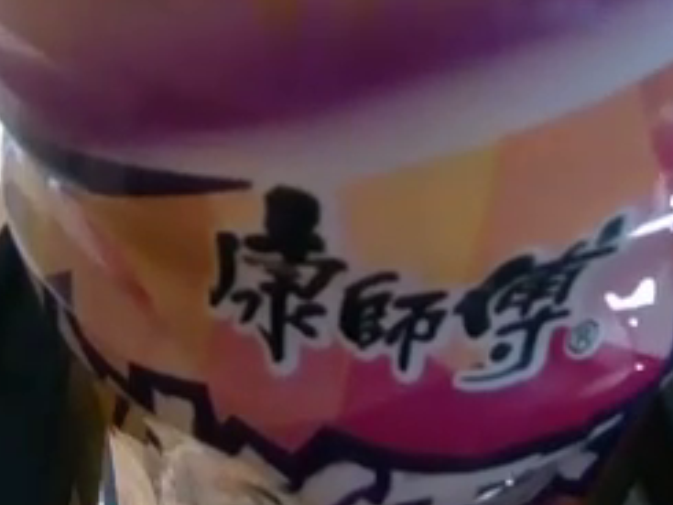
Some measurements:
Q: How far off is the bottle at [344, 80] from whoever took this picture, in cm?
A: 5
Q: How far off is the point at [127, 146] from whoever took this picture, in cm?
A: 6
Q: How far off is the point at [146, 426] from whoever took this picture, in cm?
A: 8
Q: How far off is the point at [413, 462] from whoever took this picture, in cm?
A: 7
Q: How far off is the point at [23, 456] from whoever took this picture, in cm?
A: 8
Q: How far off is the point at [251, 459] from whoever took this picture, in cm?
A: 7
